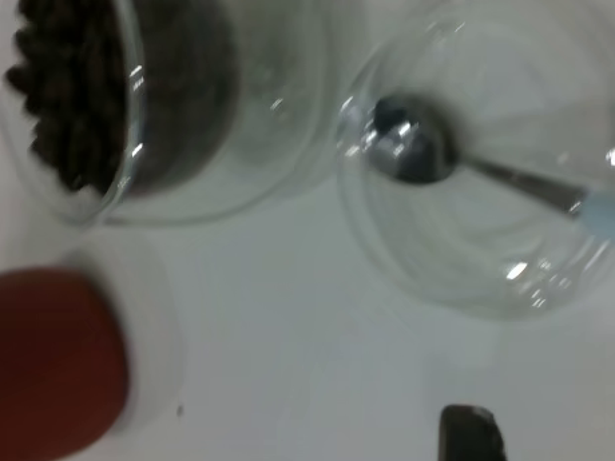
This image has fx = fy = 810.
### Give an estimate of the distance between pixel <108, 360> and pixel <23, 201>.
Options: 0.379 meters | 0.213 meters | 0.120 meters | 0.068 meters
0.120 meters

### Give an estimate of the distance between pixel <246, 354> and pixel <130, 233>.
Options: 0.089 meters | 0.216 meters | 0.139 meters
0.089 meters

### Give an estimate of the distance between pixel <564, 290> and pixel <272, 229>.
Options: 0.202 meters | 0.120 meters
0.120 meters

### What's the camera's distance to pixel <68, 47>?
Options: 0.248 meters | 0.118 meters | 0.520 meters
0.248 meters

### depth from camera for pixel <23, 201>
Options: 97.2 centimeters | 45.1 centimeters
45.1 centimeters

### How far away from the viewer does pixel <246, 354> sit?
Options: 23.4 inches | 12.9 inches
12.9 inches

